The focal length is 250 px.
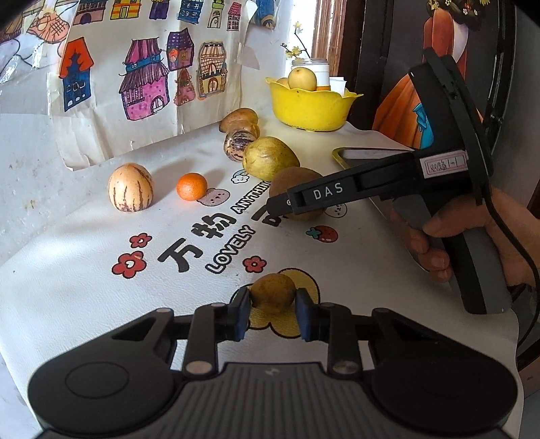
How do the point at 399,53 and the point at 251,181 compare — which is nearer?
the point at 251,181

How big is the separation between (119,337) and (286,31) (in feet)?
2.201

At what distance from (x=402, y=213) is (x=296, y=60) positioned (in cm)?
43.9

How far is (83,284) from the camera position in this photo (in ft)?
0.521

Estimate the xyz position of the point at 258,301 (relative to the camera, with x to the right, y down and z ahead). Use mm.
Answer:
(-9, 42, 155)

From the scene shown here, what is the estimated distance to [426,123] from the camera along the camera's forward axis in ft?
2.570

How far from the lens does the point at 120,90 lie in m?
0.224

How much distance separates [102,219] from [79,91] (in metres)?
0.148

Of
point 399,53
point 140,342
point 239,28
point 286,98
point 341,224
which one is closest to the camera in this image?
point 140,342

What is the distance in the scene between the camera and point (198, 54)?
304mm

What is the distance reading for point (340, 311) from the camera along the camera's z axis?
0.321 feet

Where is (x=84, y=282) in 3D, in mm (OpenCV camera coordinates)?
(-154, 39, 161)

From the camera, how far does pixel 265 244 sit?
0.221 m

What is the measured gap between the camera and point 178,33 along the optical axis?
0.794 feet

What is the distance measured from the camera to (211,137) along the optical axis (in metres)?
0.418

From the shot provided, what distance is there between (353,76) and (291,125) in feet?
1.356

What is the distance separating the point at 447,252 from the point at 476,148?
0.088 m

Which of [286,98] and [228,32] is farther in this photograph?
[286,98]

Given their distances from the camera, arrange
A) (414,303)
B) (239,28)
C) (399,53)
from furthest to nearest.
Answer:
(399,53), (239,28), (414,303)

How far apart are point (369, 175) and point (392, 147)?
0.457 meters

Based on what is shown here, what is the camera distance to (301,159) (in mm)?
376

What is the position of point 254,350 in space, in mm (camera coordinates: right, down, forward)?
(-11, 72, 144)

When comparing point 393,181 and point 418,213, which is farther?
point 418,213
